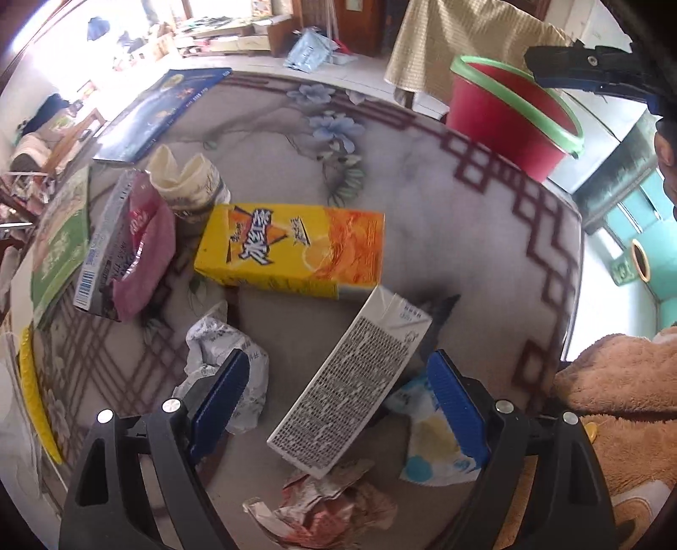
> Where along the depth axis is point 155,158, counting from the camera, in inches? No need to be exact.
~6 inches
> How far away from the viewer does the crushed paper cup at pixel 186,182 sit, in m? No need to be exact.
~0.14 meters
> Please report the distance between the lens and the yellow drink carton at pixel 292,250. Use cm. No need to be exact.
~17 centimeters
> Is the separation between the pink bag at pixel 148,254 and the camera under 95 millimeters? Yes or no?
No
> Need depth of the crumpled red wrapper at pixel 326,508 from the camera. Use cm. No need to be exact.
~10 centimeters
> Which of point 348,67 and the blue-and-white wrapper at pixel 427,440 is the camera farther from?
Point 348,67
